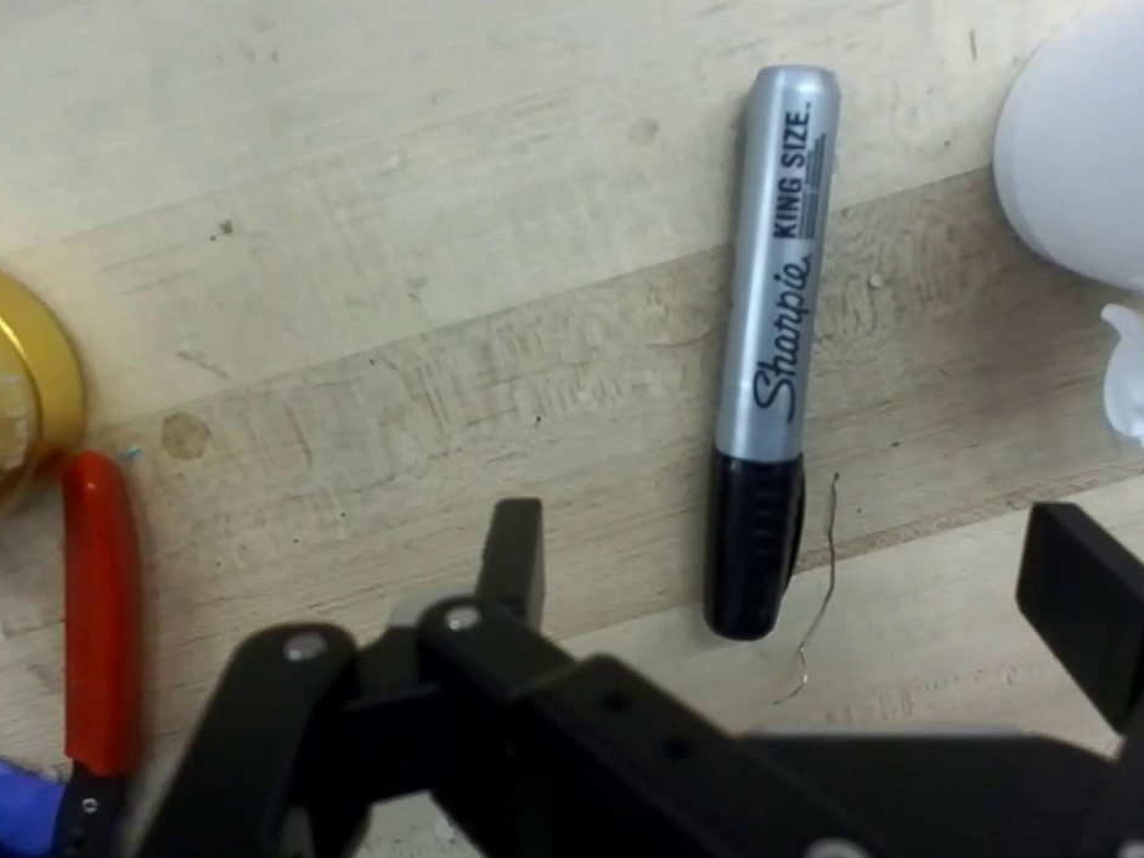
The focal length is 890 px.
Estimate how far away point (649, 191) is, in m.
0.22
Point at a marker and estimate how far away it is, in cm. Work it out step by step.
Pixel: (793, 99)
Edges: (744, 638), (795, 65)
Size in the image = sqrt((795 - 744)^2 + (638 - 65)^2) = 575 px
Physical size ≈ 13.9 cm
Depth = focal length * physical size / size in the image = 890 * 13.9 / 575 = 21.5 cm
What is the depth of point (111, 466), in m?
0.22
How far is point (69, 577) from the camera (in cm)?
22.5
